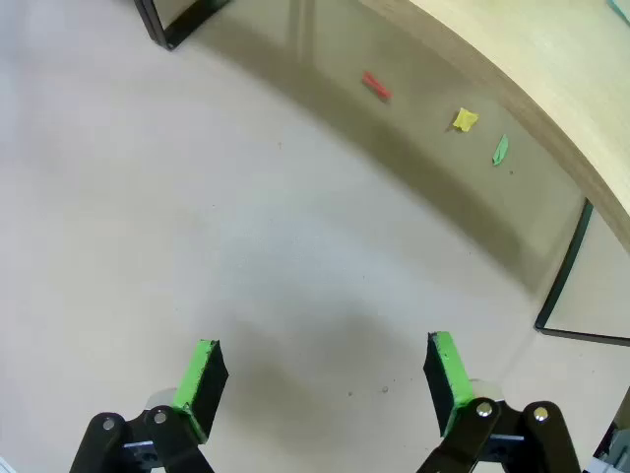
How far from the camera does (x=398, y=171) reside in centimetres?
26.6

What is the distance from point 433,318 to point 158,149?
9.63 inches

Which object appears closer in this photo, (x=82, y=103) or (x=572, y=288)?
(x=82, y=103)

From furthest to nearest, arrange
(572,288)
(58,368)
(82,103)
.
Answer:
(572,288) → (82,103) → (58,368)

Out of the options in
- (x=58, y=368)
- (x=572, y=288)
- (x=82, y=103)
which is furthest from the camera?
(x=572, y=288)

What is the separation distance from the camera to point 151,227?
0.791ft

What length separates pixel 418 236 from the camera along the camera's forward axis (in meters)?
0.262

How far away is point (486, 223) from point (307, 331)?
0.545 ft

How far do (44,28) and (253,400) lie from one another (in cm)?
41.7

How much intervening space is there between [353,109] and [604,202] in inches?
7.75

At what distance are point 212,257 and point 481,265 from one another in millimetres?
206

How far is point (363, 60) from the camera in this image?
0.274 metres

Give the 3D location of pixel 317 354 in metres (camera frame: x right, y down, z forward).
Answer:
(-0.002, 0.079, 0.244)

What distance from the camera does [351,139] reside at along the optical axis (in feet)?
0.868

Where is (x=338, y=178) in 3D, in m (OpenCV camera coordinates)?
(0.013, -0.047, 0.260)

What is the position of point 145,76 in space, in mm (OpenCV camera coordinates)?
(-146, -139, 252)

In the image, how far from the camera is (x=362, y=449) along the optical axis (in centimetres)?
23.9

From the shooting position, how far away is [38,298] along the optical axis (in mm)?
223

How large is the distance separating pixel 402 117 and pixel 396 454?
26.7 cm

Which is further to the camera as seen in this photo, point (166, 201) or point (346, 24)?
point (346, 24)

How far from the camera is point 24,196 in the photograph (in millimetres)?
229

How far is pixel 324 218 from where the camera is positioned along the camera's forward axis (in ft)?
0.838

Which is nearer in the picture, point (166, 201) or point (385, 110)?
point (166, 201)
